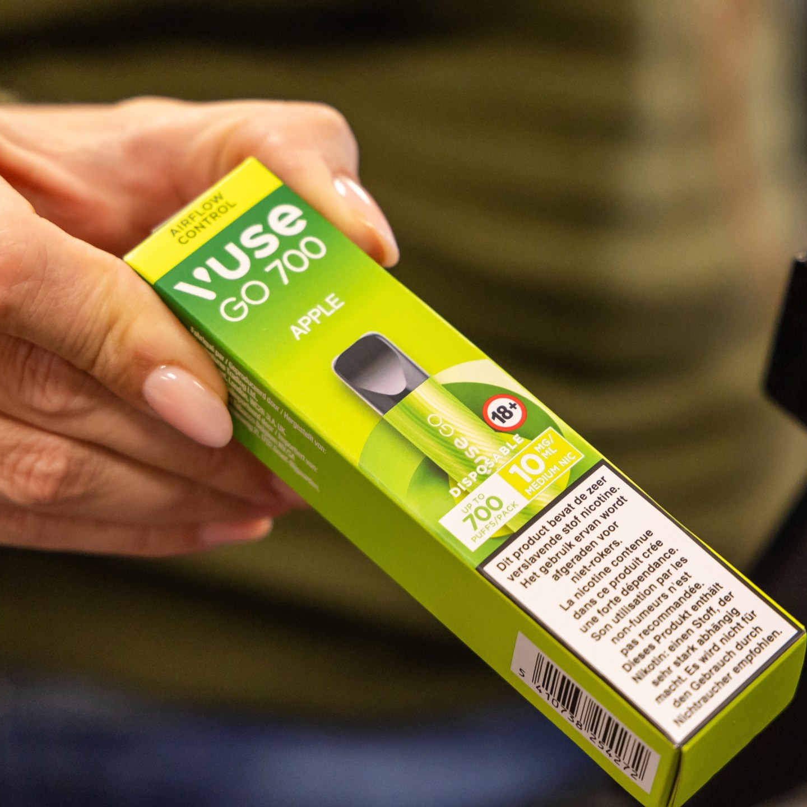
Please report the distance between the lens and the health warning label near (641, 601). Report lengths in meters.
~0.247 m
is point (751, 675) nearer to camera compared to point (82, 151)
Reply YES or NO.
YES
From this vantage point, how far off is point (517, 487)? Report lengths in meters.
~0.256 m
